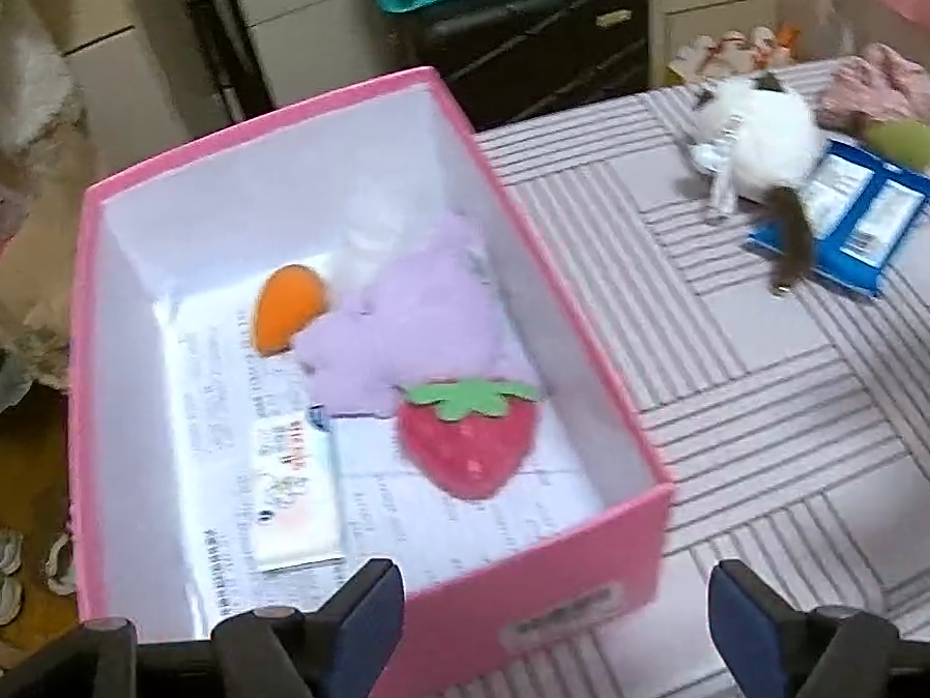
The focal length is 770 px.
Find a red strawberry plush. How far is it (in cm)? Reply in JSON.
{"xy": [469, 435], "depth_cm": 34.1}
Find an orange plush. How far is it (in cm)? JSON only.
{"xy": [290, 303], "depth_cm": 39.9}
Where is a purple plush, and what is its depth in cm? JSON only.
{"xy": [415, 320], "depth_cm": 36.8}
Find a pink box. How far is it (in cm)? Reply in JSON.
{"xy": [570, 542], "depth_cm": 23.3}
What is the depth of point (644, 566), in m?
0.278
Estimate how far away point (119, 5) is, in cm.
96.4
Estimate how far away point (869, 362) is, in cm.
39.3
